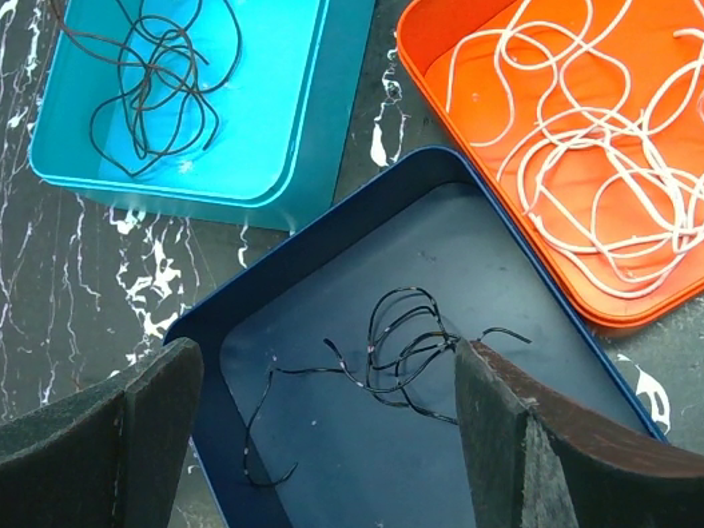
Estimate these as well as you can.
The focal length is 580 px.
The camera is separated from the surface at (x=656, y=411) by 10 in.
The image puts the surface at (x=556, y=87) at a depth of 12 in.
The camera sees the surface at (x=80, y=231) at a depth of 16 in.
